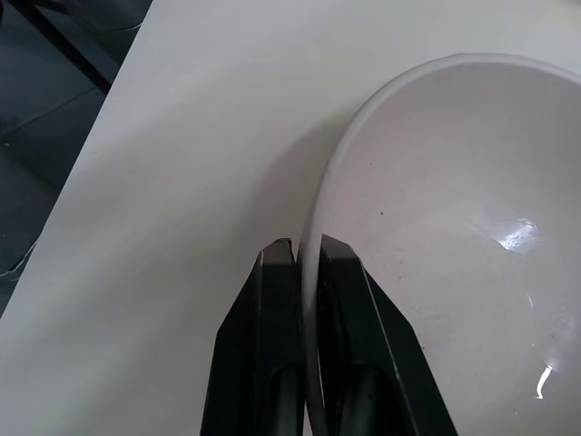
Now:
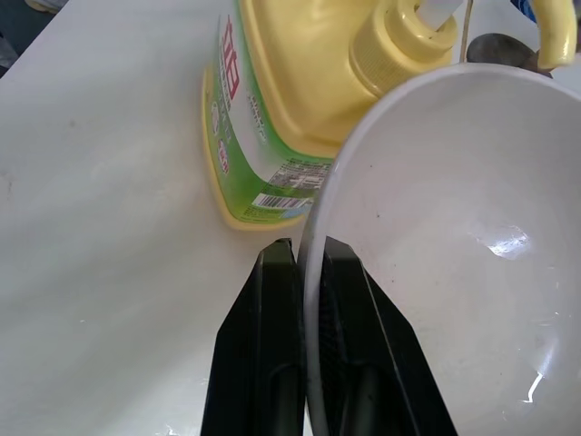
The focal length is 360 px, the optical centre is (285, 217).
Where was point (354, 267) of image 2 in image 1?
on the gripper
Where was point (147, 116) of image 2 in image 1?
out of view
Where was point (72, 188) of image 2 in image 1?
out of view
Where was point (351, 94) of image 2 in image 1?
out of view
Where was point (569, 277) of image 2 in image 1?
out of view
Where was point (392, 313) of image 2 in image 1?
on the gripper
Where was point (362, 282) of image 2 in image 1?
on the gripper
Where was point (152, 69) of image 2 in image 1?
out of view
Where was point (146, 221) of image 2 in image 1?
out of view
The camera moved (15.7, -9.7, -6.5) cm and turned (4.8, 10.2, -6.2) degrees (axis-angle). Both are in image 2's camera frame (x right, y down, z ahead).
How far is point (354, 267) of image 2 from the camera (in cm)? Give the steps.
Match in image 1: it moves with the camera, so can't triangulate
Depth by eye ~ 7.3 cm
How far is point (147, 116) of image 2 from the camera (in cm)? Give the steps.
Match in image 1: out of view, so can't triangulate
Depth by eye ~ 27.6 cm
